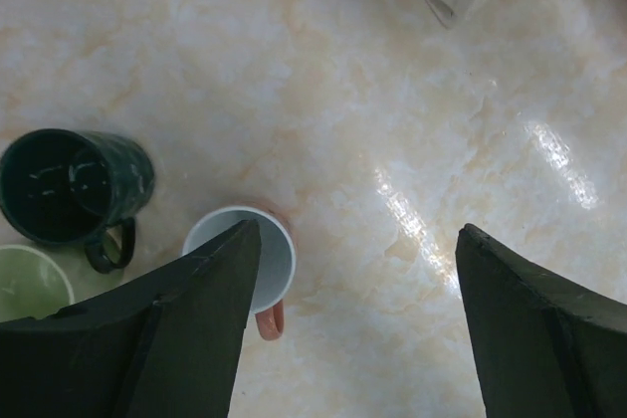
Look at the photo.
Vertical direction of the dark green mug at pixel [73, 174] from the pale green mug at pixel [20, 281] in the frame: up
From the pale green mug at pixel [20, 281], the jaws are off to the right as seen in the photo.
The direction the dark green mug at pixel [73, 174] must move sideways to be horizontally centred in the image is right.
